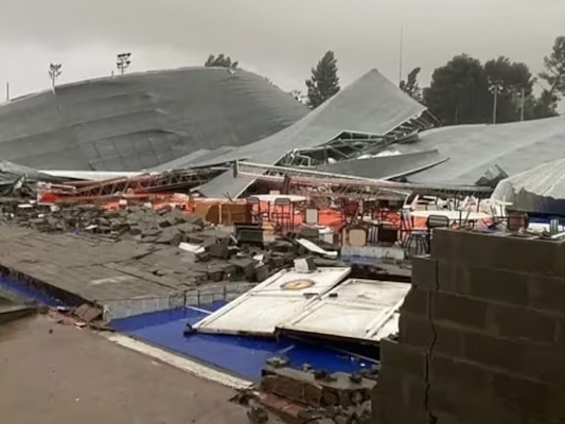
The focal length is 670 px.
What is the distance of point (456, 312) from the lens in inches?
144

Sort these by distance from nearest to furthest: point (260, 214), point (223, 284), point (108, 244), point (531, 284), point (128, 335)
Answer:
point (531, 284), point (128, 335), point (223, 284), point (108, 244), point (260, 214)

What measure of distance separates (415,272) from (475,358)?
577mm

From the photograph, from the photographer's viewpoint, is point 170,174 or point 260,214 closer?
point 260,214

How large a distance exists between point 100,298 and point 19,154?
23491 mm

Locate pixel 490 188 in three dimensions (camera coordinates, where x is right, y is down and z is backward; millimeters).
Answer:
(6186, -711, -19993)

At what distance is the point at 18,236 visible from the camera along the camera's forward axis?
12799 millimetres

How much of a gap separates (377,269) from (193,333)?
8.41ft

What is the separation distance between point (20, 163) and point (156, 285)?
72.8 ft

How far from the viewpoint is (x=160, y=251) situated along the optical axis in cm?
1098

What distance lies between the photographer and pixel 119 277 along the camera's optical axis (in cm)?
911

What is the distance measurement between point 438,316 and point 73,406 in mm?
2958

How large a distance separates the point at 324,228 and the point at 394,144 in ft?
47.2

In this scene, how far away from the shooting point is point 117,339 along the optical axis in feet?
22.4

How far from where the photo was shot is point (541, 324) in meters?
3.31

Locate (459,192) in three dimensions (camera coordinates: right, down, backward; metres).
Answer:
(5.35, -0.59, -20.27)

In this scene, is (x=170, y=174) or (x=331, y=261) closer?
(x=331, y=261)

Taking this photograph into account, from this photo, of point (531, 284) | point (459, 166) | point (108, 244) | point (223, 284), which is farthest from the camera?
point (459, 166)

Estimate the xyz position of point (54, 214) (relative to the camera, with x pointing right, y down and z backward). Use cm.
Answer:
(-554, 6, -1606)

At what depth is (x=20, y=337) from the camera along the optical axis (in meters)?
6.81

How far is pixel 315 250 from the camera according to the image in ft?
34.4

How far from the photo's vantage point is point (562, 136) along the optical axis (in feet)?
79.0
